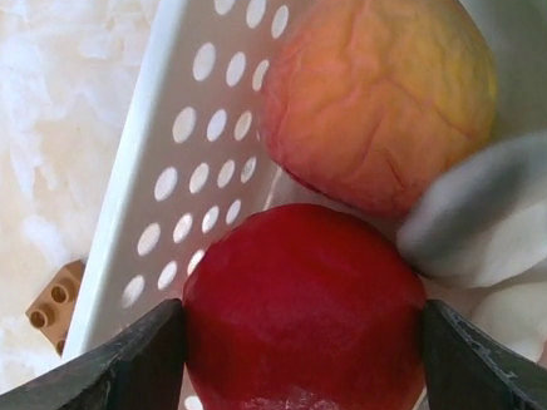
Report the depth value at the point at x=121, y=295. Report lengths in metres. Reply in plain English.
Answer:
Looking through the camera, the point at x=121, y=295 is about 0.134 metres away.
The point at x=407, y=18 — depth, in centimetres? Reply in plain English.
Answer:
The distance from the camera to the point at x=407, y=18 is 12.2 centimetres.
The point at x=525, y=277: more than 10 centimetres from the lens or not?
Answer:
yes
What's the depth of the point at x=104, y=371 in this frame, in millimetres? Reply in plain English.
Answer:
Relative to the camera, the point at x=104, y=371 sits at a depth of 93 millimetres.
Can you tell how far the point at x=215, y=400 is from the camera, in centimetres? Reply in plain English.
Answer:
The z-distance from the camera to the point at x=215, y=400 is 13.5 centimetres.
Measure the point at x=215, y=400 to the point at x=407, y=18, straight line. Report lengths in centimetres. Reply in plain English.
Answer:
The Euclidean distance from the point at x=215, y=400 to the point at x=407, y=18 measures 10.2 centimetres.
